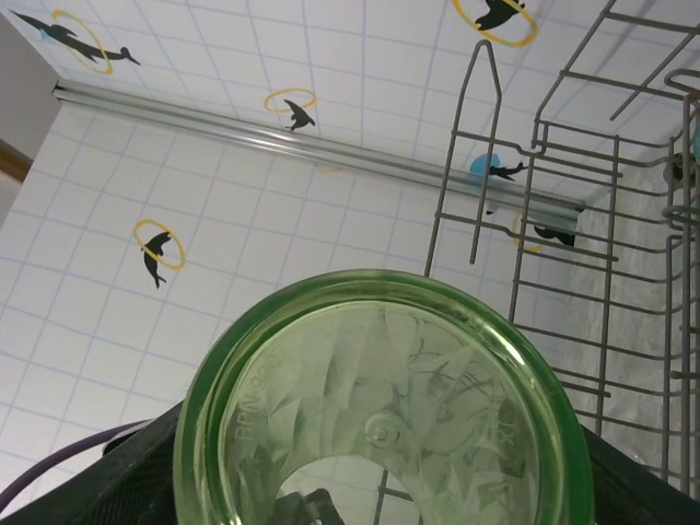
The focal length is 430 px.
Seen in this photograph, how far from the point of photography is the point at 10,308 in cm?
70.2

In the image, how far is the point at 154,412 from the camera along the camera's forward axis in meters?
0.662

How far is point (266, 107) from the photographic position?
70.1 centimetres

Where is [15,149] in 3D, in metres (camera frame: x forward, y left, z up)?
(0.861, 0.689, 0.232)

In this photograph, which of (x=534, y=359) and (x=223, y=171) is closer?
(x=534, y=359)

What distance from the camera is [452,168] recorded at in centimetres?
73.1

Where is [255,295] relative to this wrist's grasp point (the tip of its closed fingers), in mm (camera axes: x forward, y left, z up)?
(614, 165, -19)

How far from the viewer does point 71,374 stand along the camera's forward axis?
67.6cm

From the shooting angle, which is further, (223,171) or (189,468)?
(223,171)

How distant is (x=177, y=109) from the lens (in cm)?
76.3

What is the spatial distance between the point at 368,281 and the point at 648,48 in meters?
0.488

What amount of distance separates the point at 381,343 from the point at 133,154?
32.42 inches

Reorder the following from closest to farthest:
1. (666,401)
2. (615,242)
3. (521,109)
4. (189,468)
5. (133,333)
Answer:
(189,468) → (666,401) → (615,242) → (521,109) → (133,333)

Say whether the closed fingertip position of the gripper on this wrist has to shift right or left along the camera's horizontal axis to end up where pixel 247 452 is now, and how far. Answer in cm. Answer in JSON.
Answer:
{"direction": "left", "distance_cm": 2.2}

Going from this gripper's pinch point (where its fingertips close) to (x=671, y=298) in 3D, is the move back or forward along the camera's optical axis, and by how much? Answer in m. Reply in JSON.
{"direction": "forward", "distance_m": 0.313}

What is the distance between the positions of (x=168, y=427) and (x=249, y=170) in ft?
2.399

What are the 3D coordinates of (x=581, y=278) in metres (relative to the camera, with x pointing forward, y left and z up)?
(0.617, -0.330, -0.022)

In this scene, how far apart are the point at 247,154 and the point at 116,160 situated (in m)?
0.239

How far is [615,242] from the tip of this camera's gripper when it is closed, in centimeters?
48.0

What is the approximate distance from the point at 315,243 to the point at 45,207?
484mm

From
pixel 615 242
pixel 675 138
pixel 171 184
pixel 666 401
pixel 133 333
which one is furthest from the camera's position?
pixel 171 184

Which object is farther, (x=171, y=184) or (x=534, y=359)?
(x=171, y=184)

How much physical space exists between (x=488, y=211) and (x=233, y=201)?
0.445 m

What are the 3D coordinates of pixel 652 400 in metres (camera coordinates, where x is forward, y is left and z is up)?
(0.401, -0.283, -0.131)

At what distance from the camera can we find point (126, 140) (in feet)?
2.557

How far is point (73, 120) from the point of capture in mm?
789

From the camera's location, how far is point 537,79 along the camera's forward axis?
19.40 inches
